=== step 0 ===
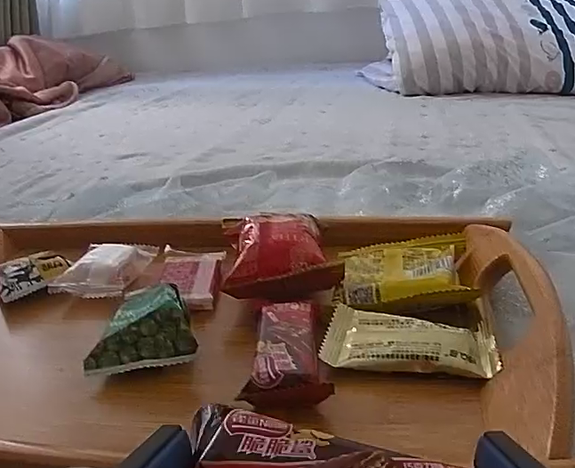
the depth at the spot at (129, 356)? The spot at (129, 356) appears at a camera distance of 28.1 centimeters.
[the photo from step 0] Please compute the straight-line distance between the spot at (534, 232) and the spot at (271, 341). The actual distance between the spot at (534, 232) and the spot at (271, 341) is close to 21.8 centimeters.
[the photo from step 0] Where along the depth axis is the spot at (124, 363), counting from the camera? The depth at the spot at (124, 363) is 28.1 centimeters.
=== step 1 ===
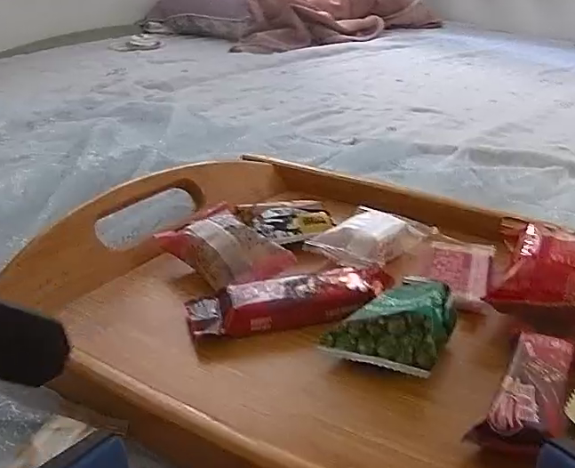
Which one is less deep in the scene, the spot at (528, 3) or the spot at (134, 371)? Of the spot at (134, 371) and the spot at (528, 3), the one nearer the lens is the spot at (134, 371).
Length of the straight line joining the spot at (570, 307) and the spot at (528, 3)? The spot at (570, 307) and the spot at (528, 3) are 154.9 centimeters apart.
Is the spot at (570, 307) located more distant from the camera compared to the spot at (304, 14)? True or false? false
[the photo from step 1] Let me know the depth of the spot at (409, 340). Along the camera's viewing axis, the spot at (409, 340) is 25.8 centimeters out.
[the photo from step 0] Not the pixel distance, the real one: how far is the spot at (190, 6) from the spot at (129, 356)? The spot at (190, 6) and the spot at (129, 356) sit about 160.1 centimeters from each other.
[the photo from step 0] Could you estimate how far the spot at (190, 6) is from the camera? The depth of the spot at (190, 6) is 172.2 centimeters.
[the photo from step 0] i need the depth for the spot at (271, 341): Seen from the camera, the spot at (271, 341) lies at a depth of 27.4 centimeters.
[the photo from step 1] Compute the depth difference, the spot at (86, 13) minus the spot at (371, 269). Compared with the spot at (371, 269), the spot at (86, 13) is farther from the lens by 102.9 centimeters.
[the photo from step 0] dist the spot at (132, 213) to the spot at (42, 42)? The actual distance between the spot at (132, 213) and the spot at (42, 42) is close to 122.6 centimeters.
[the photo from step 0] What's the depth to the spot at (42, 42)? The spot at (42, 42) lies at roughly 153.6 centimeters from the camera.
